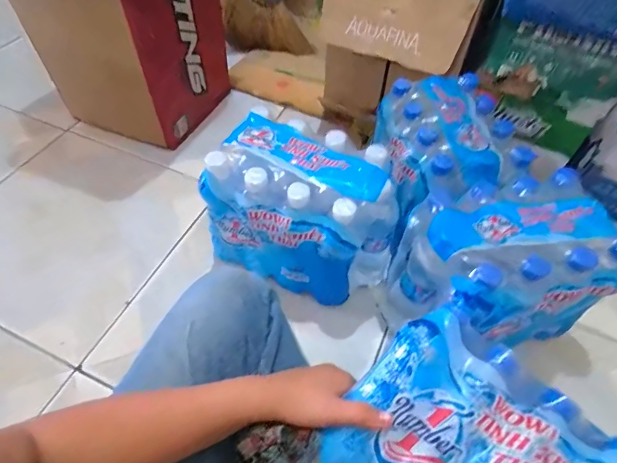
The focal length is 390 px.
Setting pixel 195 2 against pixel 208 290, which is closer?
pixel 208 290

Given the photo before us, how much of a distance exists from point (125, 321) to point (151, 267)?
0.101 metres

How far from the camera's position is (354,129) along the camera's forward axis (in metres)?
0.945

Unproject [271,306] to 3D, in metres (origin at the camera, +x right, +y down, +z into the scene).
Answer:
(-0.048, 0.096, 0.509)

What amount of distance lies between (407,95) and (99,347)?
63.5 centimetres

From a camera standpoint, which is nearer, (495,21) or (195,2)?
(495,21)

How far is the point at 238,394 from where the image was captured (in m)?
0.388

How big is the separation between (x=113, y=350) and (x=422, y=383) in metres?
0.465

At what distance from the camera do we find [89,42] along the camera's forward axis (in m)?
0.771

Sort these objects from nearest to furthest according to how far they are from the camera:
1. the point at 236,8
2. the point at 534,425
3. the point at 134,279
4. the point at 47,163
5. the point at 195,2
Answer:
the point at 534,425, the point at 134,279, the point at 195,2, the point at 47,163, the point at 236,8

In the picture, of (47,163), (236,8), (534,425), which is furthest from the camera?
(236,8)

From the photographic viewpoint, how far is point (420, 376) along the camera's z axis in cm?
38.9

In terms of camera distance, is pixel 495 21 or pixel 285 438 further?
pixel 495 21

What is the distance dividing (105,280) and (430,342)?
54.3 centimetres

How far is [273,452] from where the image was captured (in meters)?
0.380

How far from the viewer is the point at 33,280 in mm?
681

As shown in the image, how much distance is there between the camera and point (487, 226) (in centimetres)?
48.5

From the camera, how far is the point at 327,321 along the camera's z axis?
2.149 ft

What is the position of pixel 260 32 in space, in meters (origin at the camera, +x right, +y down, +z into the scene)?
(-0.136, -0.561, 1.114)

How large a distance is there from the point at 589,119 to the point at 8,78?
1.401 meters

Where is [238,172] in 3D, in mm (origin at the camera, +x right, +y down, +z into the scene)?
(-101, -85, 568)

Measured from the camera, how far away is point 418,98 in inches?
25.45

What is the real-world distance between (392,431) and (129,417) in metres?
0.245
